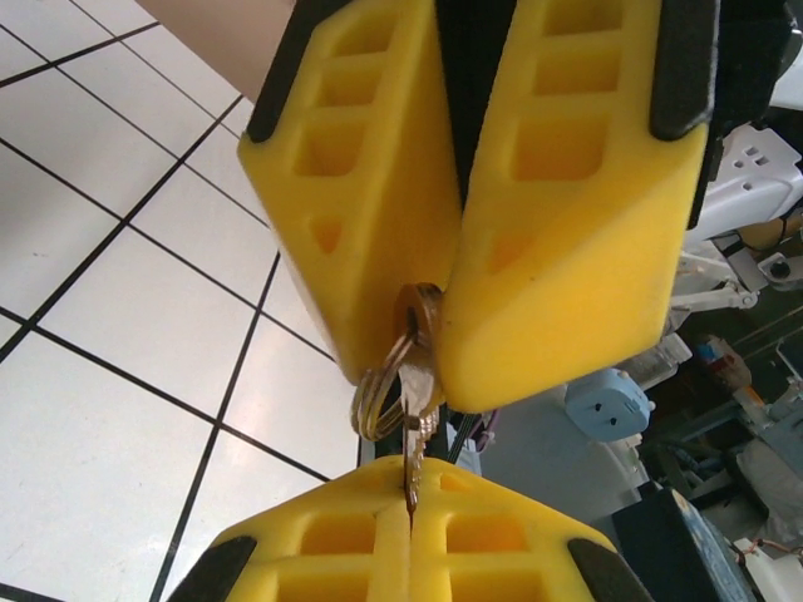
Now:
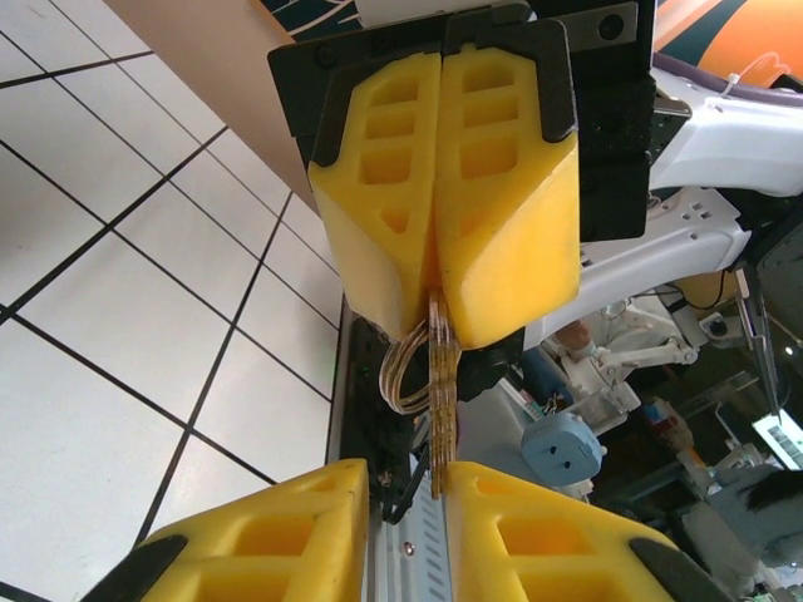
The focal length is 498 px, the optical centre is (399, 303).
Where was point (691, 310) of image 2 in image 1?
[749, 252]
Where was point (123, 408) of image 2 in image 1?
[150, 410]
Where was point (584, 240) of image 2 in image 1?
moved
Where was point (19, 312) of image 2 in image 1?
[39, 324]
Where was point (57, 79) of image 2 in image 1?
[60, 68]
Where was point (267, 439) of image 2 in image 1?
[299, 425]
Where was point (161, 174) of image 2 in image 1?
[175, 158]
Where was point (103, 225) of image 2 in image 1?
[118, 220]
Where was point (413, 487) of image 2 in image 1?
[453, 458]
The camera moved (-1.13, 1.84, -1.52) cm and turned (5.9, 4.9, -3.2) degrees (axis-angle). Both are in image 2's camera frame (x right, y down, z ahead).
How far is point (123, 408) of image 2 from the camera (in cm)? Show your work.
In image 1: (150, 410)
Lens distortion: small
Corrected for the turn = (150, 410) rotated by (-5.9, -4.9, 3.2) degrees = (79, 455)
Parallax in y = 455 − 408 = 47 px
Pixels from centre = 455 − 303 = 152 px
Depth = (focal length × move down − pixels from centre × move ahead) / parallax = (498 × 1.84 − 152 × (-1.52)) / 47 = (916.32 − (-231.04)) / 47 = 1147.36 / 47 = 24.4 cm
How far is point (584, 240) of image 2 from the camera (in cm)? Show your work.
In image 1: it moved, so can't triangulate
Estimated depth ≈ 15.3 cm
